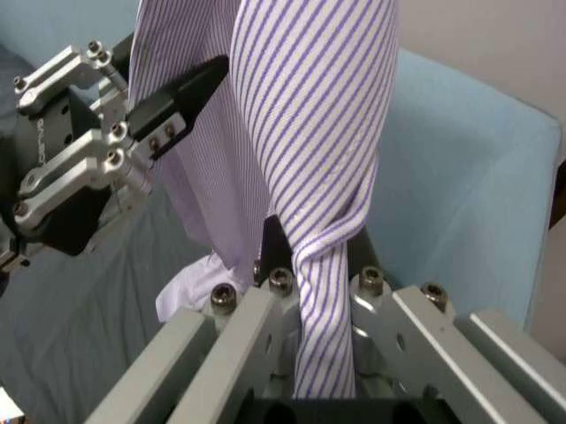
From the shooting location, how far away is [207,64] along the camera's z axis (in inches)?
7.83

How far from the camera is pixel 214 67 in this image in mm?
198

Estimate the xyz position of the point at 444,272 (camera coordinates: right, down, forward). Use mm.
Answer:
(306, 81, 534)

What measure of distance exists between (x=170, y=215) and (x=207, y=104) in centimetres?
44.3

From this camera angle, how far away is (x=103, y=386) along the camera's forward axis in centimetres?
48.1

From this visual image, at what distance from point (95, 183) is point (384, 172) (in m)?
0.558

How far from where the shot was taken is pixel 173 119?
19.8 cm

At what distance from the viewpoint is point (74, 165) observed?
7.14 inches

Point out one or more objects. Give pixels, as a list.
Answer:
- shirt [309, 177]

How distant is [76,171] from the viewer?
179 mm

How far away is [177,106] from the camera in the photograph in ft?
0.646

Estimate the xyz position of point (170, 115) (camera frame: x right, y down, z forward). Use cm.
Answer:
(-7.5, -5.1, 19.6)

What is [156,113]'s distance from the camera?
0.192 metres
